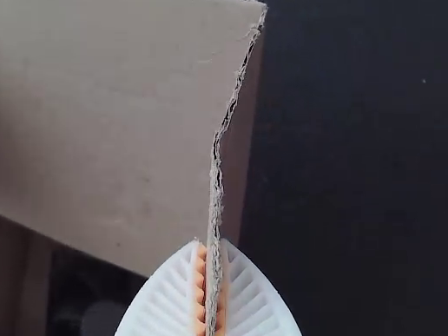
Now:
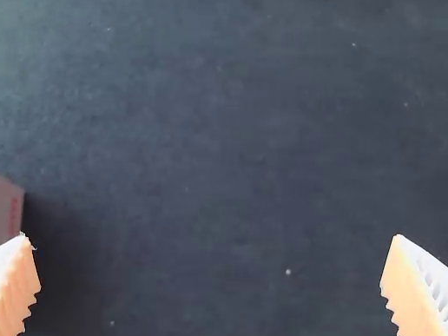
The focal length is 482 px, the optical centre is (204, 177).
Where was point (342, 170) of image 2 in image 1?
out of view
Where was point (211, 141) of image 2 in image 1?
out of view
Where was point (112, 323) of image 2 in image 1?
out of view
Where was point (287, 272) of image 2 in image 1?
out of view
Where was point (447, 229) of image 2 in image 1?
out of view
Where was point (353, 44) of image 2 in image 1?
out of view
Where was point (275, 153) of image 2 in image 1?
out of view
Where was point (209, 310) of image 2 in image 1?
out of view
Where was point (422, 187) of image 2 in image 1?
out of view
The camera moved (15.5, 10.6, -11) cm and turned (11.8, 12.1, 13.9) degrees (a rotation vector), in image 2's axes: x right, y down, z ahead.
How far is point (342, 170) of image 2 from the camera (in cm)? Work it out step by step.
In image 1: out of view, so can't triangulate
Estimated depth ≈ 35.1 cm
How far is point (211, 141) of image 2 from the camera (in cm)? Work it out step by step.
In image 1: out of view, so can't triangulate
Estimated depth ≈ 36.8 cm
